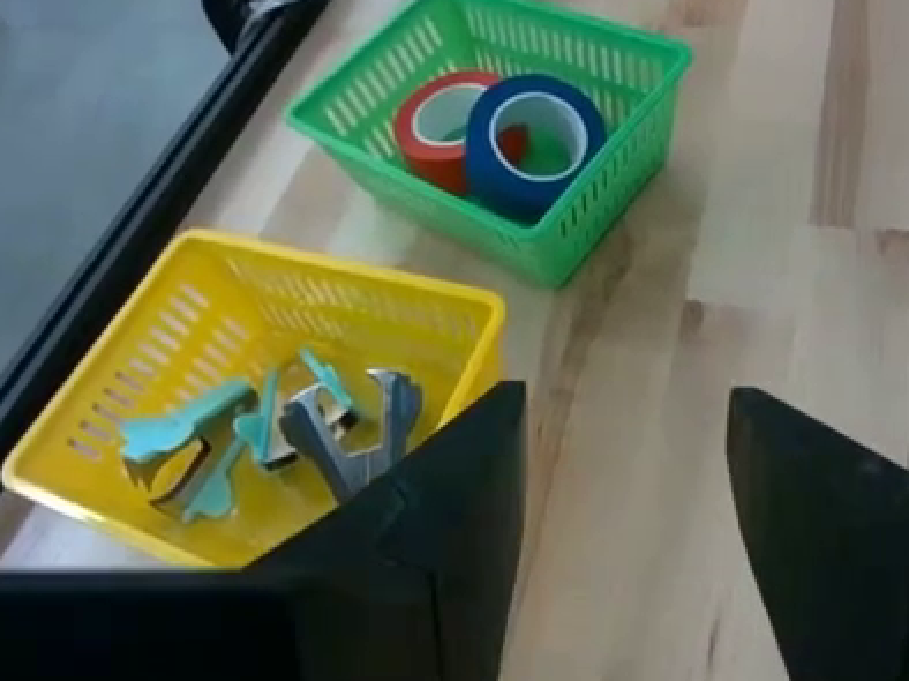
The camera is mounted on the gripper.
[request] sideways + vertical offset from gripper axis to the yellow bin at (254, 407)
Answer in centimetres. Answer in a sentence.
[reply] Aligning the claw with the yellow bin at (254, 407) in the end effector's frame takes 14.0 centimetres left and 9.9 centimetres down.
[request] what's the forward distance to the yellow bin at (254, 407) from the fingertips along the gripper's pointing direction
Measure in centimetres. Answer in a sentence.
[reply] Projected onto the approach axis, the distance from the fingertips to the yellow bin at (254, 407) comes to 18.3 centimetres.
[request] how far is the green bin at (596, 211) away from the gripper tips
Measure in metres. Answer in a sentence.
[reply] The Euclidean distance from the gripper fingertips to the green bin at (596, 211) is 0.208 metres.
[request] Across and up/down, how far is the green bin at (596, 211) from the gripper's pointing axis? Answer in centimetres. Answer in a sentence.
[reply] The sideways and vertical offset from the gripper's axis to the green bin at (596, 211) is 0.4 centimetres right and 2.0 centimetres down.
